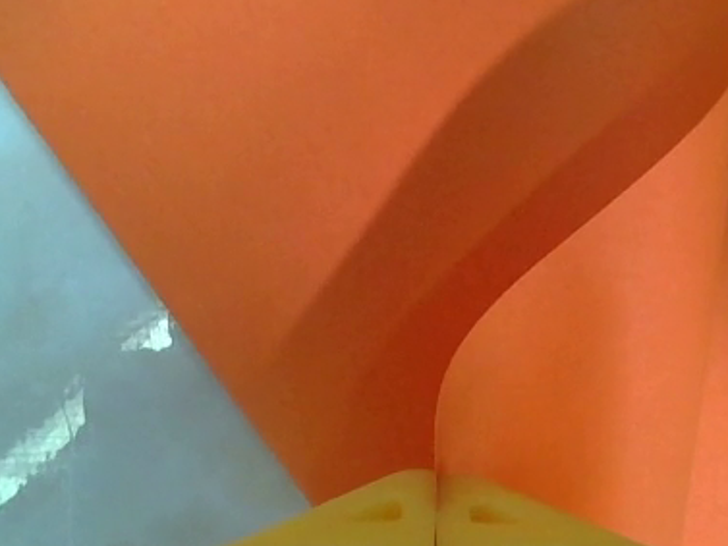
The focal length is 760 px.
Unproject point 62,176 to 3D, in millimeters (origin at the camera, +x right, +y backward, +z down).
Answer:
(-41, -107, -13)

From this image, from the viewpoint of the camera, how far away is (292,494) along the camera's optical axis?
0.378ft

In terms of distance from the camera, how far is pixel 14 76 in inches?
4.11

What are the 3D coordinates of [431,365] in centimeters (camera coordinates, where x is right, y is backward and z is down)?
(1.0, -11.5, 1.4)

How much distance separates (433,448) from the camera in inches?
4.59

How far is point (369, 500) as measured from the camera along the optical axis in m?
0.08

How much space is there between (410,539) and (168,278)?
5.4cm

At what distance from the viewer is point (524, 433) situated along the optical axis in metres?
0.11

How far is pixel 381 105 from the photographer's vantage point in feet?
0.36

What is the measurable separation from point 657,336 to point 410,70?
0.06 metres

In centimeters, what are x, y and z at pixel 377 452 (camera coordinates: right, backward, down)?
(0.2, -11.6, 2.7)

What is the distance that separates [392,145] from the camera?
0.365 ft

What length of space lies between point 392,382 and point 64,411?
46 mm

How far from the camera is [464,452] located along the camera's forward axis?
0.363 feet

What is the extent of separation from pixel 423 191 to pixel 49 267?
5.3 centimetres

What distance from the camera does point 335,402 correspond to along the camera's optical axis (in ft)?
0.37

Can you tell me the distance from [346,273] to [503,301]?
0.02 meters
